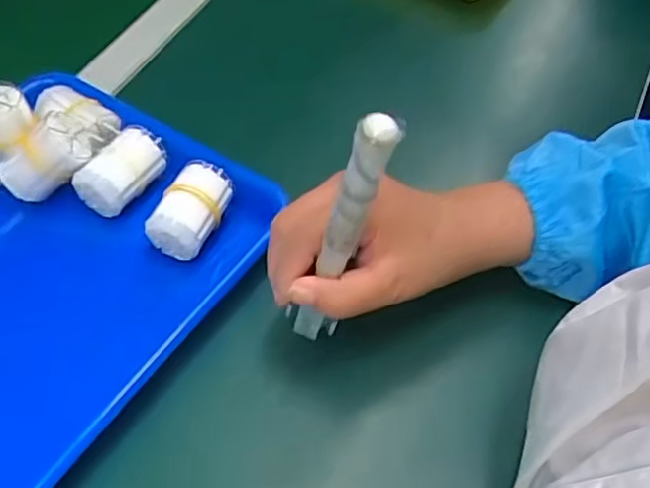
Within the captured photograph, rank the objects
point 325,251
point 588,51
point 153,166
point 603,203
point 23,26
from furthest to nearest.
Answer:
point 23,26, point 588,51, point 153,166, point 603,203, point 325,251

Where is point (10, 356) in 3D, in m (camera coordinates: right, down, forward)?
(-0.231, 0.083, 0.488)

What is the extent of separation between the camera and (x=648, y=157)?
424 mm

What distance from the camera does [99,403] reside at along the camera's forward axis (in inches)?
19.59

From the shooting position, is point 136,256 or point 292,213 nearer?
point 292,213

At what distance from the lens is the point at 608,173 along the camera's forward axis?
39.4 cm

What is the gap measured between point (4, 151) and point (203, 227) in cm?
16.6

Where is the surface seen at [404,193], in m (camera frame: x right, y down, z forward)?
(0.046, -0.029, 0.379)

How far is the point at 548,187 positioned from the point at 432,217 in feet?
0.278

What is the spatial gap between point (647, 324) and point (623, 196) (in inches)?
5.95

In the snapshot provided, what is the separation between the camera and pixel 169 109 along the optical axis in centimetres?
64.7

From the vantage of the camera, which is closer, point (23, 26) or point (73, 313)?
point (73, 313)

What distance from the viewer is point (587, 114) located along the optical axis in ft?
3.099

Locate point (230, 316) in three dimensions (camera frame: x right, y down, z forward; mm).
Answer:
(-62, 48, 434)

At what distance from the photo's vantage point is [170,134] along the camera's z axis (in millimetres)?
490

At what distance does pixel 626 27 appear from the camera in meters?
0.874

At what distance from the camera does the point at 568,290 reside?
1.440 feet

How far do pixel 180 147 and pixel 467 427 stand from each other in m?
0.285

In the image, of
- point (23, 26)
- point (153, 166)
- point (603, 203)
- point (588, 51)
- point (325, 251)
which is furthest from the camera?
point (23, 26)

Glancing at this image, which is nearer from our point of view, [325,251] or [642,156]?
[325,251]

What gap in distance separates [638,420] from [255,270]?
24.6 centimetres

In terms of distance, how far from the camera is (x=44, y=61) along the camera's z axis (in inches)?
55.57

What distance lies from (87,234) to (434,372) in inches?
10.67
